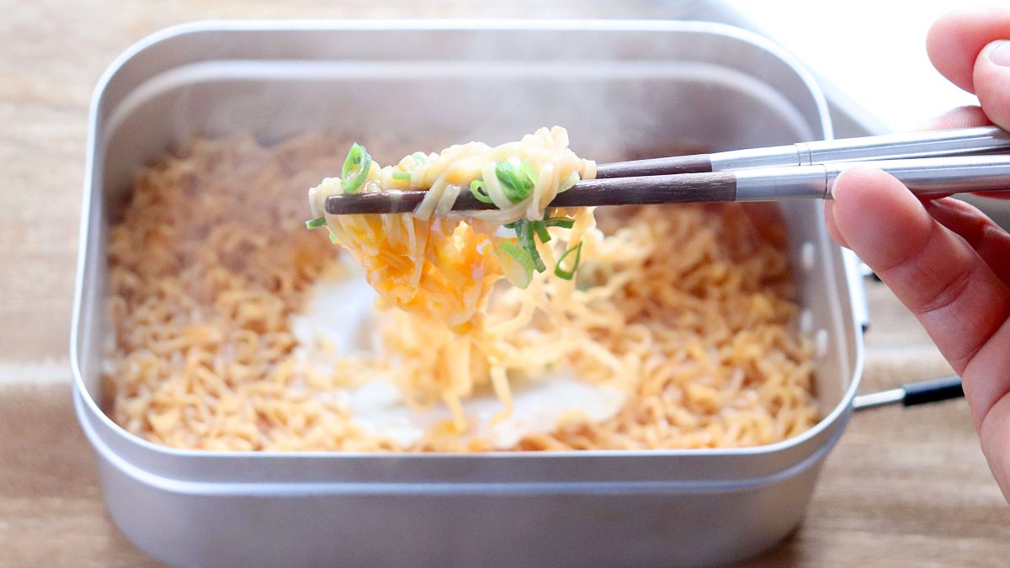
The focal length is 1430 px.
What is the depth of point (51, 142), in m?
0.35
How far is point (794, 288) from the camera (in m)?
0.33
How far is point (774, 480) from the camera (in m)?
0.27
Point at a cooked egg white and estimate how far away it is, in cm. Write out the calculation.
Pixel: (384, 400)
Edges: (289, 327), (605, 418)
Span in the image = √((605 − 289)² + (418 − 327)²) = 329 px
True span ≈ 7.2 cm
Distance = focal length × true span ÷ span in the image = 1430 × 7.2 ÷ 329 = 31.3 cm
